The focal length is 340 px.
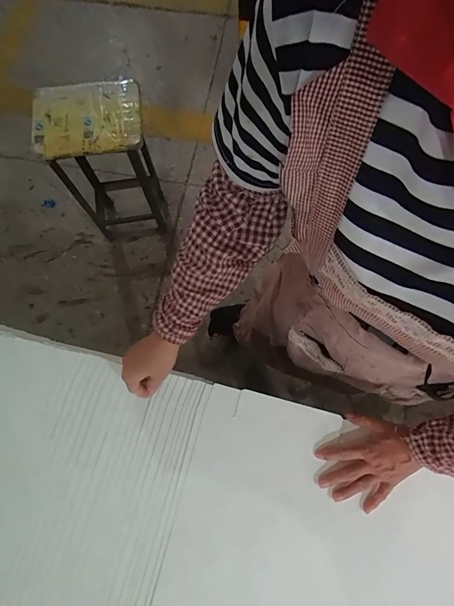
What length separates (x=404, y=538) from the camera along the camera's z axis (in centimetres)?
54.1

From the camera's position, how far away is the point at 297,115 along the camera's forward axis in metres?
0.205

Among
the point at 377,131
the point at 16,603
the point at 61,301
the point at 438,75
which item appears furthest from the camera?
the point at 61,301

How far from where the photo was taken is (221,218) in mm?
408

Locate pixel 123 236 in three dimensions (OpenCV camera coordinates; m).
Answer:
(-0.459, -0.295, 1.513)

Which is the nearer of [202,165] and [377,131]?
[377,131]

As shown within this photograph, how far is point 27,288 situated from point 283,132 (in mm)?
1494

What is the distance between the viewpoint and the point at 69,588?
512 millimetres

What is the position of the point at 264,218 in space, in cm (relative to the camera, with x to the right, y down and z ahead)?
(4.5, -10.1, 40.8)

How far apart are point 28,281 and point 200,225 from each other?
131.8cm

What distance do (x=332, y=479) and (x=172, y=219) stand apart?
4.215 feet

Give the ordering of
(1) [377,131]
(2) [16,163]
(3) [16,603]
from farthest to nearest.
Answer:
(2) [16,163] > (3) [16,603] > (1) [377,131]

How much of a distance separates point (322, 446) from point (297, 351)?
0.165m

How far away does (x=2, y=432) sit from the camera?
1.918 ft

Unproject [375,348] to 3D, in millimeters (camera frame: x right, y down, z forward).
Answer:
(182, 56, 417)

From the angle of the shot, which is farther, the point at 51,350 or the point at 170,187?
the point at 170,187

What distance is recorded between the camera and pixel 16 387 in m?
0.582

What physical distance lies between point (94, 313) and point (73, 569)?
0.998m

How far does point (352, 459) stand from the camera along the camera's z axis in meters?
0.534

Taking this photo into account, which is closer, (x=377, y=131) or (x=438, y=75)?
(x=438, y=75)

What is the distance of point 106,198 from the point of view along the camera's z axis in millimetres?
1465

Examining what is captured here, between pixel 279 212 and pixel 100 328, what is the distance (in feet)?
3.883

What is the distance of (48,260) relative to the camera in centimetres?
150.4
